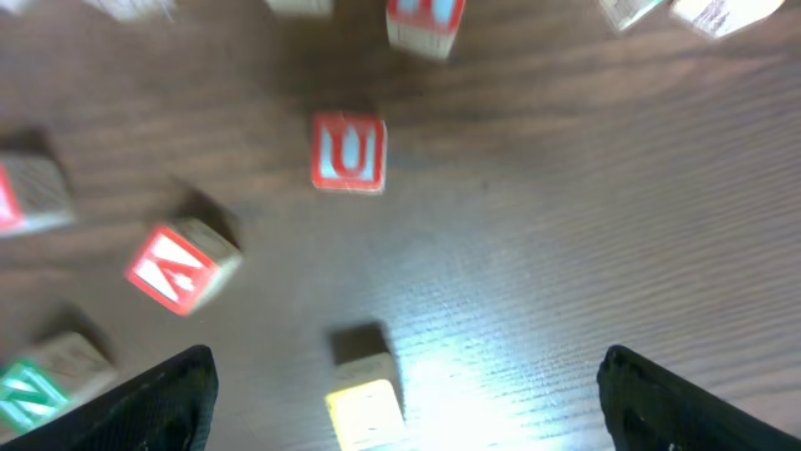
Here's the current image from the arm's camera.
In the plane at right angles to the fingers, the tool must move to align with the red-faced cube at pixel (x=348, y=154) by 1 in to the left and 1 in up.
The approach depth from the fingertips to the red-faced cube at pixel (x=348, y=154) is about 4 in.
